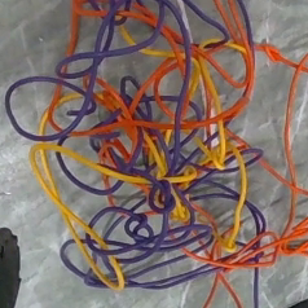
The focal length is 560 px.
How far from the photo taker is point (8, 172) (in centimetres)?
24.2

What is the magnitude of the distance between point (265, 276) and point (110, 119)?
127 mm

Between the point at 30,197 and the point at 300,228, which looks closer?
the point at 30,197

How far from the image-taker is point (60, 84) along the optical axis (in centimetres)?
23.6

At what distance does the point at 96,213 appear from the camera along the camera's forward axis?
259 millimetres

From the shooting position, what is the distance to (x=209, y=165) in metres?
0.26

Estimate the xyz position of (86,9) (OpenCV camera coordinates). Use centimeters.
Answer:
(-2.6, -5.8, 23.0)

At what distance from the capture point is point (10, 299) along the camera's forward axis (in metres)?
0.14

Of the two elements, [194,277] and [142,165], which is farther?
[194,277]

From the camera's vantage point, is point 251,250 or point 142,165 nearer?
point 142,165

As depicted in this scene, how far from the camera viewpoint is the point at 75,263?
264 mm

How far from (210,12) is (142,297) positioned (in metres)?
0.14

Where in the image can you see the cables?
[150,148]

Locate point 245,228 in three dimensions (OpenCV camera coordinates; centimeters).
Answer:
(4.8, 3.8, 28.4)

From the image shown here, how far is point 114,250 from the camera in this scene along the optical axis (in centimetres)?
26.3

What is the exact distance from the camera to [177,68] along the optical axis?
24.7 centimetres

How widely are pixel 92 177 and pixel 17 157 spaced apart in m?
0.03

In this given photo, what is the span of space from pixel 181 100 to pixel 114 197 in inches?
2.18
